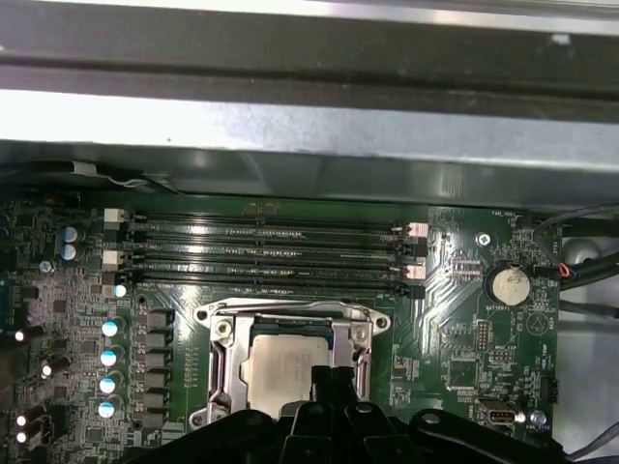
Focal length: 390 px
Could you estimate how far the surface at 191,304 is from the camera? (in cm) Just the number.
20.0
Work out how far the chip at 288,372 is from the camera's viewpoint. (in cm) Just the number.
19.4
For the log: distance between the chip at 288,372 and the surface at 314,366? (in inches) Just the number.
1.9
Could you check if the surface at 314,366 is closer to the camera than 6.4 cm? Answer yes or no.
No.
